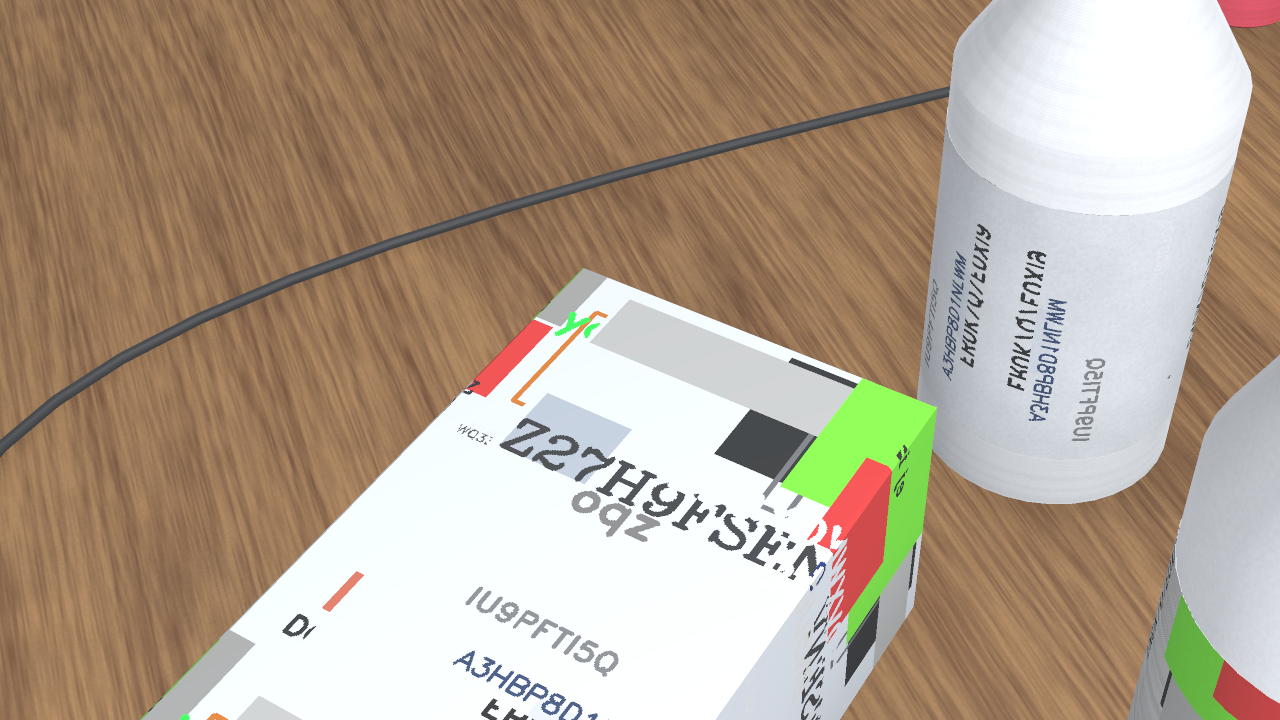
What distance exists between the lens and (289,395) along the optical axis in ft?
1.458

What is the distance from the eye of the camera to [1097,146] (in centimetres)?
34.2

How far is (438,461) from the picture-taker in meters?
0.339

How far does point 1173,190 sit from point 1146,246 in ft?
0.045

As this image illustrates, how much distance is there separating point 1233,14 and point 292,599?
365 millimetres

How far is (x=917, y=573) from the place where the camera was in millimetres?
397

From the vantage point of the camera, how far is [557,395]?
1.152 ft

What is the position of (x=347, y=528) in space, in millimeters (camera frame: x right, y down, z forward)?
(-54, 31, 328)

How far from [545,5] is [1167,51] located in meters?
0.271

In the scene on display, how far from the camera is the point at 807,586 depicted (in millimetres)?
315

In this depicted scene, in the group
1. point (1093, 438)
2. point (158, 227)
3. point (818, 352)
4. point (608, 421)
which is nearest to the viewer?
point (608, 421)

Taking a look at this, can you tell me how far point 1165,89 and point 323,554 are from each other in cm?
18.1

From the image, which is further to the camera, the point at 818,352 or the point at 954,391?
the point at 818,352

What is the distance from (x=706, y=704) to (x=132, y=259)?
0.254 m

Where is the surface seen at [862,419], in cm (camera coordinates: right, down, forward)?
(4.3, 1.1, 34.4)

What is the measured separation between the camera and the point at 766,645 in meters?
0.306

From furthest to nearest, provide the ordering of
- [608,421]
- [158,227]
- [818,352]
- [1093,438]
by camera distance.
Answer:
[158,227]
[818,352]
[1093,438]
[608,421]

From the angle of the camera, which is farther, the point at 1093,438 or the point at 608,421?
the point at 1093,438

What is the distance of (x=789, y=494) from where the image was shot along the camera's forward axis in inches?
13.01

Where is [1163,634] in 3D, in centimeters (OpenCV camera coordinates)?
(7.8, 4.1, 26.6)

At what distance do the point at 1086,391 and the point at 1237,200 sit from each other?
0.436 ft

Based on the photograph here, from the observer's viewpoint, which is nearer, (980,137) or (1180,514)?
(980,137)

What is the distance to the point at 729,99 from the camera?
20.85 inches
